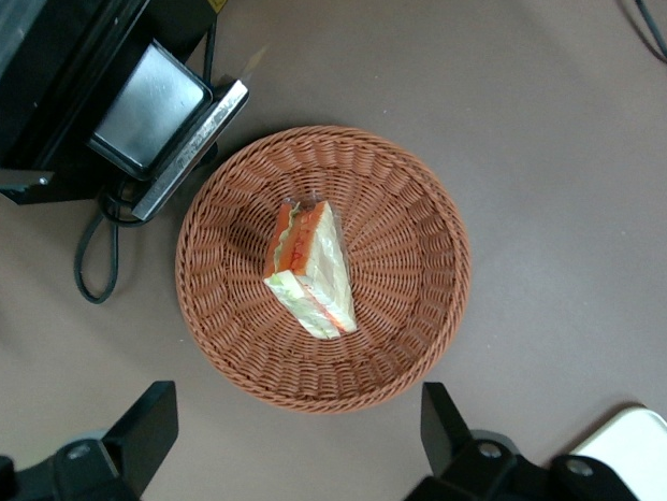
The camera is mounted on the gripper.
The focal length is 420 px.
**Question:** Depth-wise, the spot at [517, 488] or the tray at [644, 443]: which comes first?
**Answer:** Closer: the spot at [517, 488]

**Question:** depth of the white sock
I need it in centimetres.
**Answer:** I'd need a view that shows the white sock, and this one doesn't.

